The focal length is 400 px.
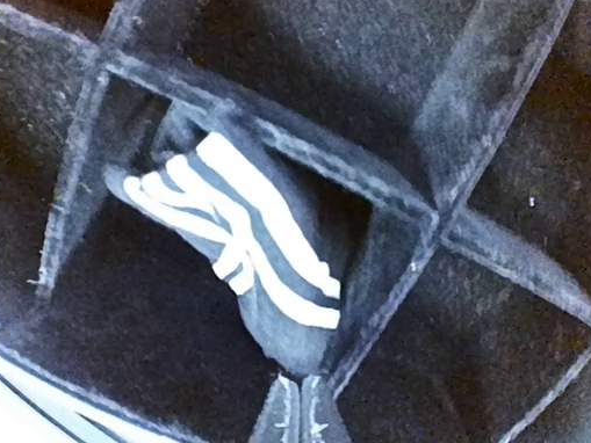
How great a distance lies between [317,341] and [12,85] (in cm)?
15.0

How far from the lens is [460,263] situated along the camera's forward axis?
0.157 meters

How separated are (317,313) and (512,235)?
9.7 centimetres

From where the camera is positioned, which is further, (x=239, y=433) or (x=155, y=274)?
(x=155, y=274)

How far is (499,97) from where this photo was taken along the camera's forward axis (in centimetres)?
8.3

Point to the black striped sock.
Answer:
[244,248]

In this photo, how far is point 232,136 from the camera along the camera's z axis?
0.078m

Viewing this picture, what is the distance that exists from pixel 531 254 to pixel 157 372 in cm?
13.3

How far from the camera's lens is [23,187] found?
0.457 ft

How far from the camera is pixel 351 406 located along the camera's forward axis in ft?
0.440

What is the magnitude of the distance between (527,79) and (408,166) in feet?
0.160

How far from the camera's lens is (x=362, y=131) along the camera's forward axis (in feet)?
0.445

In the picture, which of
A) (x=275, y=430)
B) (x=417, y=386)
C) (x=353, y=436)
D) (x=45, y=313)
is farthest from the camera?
(x=417, y=386)

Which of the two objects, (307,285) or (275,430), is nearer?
(275,430)

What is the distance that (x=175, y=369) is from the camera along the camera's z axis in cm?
10.9

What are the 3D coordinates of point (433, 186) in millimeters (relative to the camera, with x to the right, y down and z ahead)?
(36, -9, 99)

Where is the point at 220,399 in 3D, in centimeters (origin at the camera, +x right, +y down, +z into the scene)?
(-2.2, 5.2, 10.8)

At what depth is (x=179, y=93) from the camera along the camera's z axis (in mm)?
78
